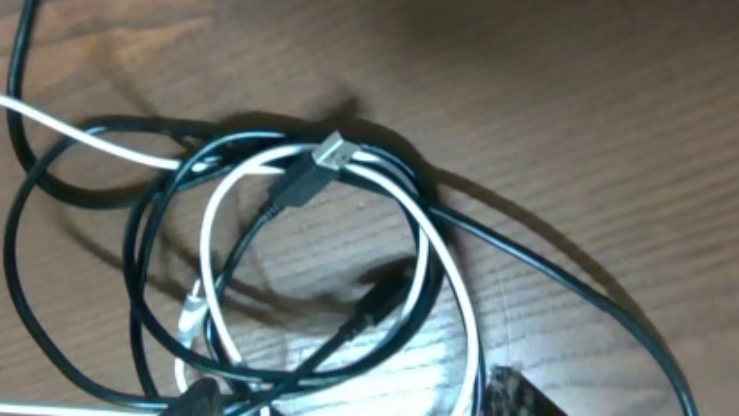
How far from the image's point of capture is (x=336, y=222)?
21.4 cm

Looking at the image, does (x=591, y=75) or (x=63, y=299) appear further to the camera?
(x=63, y=299)

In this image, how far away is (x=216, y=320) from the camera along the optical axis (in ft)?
0.694

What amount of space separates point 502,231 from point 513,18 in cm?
7.2

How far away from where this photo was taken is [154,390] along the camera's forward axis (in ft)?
0.735

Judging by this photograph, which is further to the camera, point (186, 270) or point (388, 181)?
point (186, 270)

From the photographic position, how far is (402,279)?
21.3 cm

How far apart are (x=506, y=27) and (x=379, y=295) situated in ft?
0.337

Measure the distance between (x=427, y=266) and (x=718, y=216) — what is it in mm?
99

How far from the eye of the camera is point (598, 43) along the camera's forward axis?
19.7 cm

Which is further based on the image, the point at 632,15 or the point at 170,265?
the point at 170,265

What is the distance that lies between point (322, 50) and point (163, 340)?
0.119 metres

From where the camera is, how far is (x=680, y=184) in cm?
19.9

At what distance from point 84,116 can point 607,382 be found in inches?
8.63

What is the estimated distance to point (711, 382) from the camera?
8.09 inches

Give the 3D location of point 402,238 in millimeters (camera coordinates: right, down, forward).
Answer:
(12, 11, 212)

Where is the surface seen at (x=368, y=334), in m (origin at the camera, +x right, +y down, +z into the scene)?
(-0.001, 0.048, 0.217)

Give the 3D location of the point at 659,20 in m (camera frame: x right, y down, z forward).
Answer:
(0.094, -0.061, 0.194)

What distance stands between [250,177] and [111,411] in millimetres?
116

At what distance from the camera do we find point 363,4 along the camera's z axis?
20.4cm

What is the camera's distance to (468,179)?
0.678 feet
